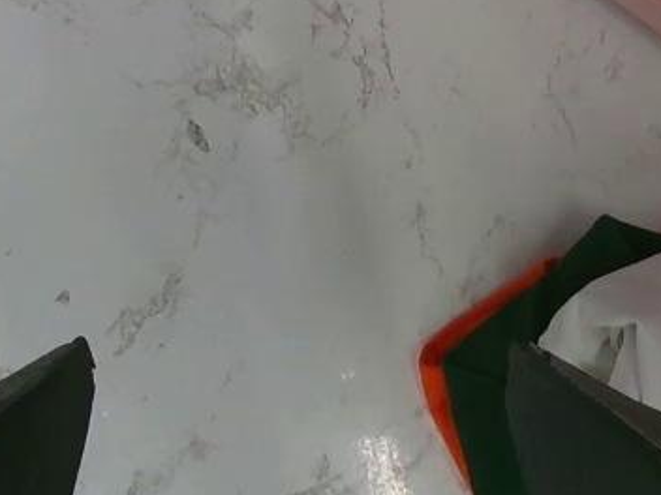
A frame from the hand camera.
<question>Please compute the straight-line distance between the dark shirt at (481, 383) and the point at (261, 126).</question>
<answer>13cm</answer>
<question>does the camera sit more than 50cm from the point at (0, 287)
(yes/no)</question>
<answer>no</answer>
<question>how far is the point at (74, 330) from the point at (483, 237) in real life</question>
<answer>16cm</answer>
